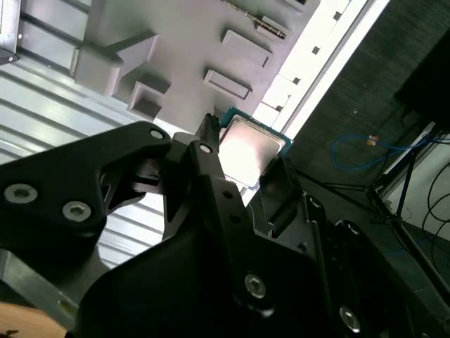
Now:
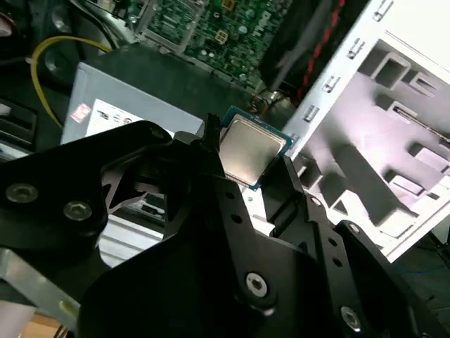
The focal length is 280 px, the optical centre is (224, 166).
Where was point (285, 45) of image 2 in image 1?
out of view
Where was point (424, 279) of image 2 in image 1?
[391, 261]
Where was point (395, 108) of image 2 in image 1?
out of view
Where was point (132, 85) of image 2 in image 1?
out of view
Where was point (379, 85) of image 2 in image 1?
out of view
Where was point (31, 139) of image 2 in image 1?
out of view
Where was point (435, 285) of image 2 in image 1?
[403, 267]
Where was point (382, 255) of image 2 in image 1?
on the gripper
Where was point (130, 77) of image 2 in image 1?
out of view
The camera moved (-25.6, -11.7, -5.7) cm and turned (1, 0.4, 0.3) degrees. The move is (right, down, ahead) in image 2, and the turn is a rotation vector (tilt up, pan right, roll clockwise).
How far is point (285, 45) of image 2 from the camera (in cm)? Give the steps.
Same point in image 1: out of view, so can't triangulate
Depth by eye ≈ 21.3 cm
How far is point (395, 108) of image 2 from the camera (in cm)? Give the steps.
Same point in image 1: out of view, so can't triangulate
Depth by eye ≈ 32.1 cm
